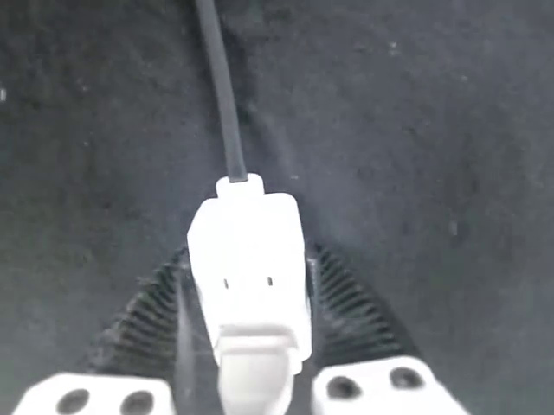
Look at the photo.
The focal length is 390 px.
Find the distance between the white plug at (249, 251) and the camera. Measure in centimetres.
10.5

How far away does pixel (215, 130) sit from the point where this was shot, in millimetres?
108

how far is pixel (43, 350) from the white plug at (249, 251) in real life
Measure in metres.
0.098

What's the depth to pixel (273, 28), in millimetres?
96

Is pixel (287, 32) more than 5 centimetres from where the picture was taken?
Yes.

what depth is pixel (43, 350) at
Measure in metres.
0.146

